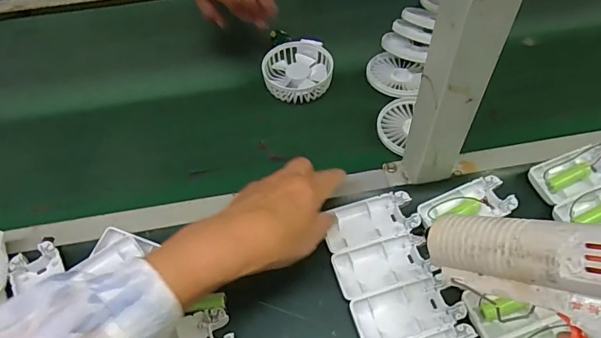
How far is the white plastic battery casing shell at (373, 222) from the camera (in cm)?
41.3
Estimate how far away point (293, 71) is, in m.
0.543
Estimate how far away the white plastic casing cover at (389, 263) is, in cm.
39.8
